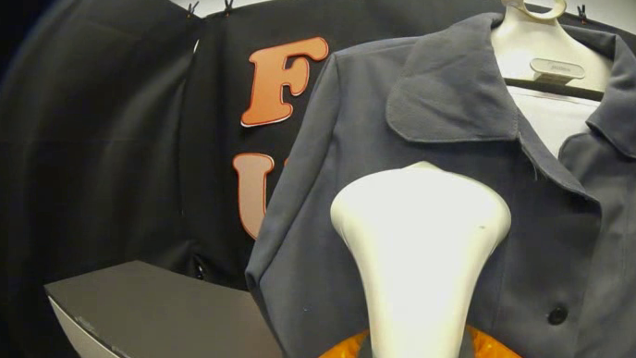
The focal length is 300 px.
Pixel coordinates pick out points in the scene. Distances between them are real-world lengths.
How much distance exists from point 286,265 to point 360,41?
0.951 metres

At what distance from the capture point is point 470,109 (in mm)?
193

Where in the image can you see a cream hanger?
[534, 38]

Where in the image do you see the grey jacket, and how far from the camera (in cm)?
[629, 233], 13.3 cm

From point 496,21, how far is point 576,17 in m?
1.056

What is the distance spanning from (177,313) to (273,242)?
0.393m

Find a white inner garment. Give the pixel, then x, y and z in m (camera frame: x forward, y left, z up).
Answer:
(556,122), at (0.177, -0.177, 0.057)

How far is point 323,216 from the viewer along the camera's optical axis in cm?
22.7

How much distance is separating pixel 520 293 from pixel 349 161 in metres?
0.174

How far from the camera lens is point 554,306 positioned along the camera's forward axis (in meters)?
0.152

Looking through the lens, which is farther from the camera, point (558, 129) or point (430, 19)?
point (430, 19)

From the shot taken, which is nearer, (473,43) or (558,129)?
(558,129)

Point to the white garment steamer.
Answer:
[418, 270]

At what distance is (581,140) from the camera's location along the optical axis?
0.160 metres

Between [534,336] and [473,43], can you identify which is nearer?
[534,336]

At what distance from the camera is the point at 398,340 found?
10.3 centimetres

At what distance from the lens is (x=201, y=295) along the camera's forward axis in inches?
21.59

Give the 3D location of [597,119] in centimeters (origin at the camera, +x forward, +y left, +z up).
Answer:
(15.5, -20.6, 6.2)

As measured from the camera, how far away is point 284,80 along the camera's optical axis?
3.237 ft

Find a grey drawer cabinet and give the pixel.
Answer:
(166, 333)

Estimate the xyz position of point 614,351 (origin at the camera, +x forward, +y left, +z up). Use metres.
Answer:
(0.116, -0.231, -0.166)

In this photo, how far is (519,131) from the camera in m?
0.173
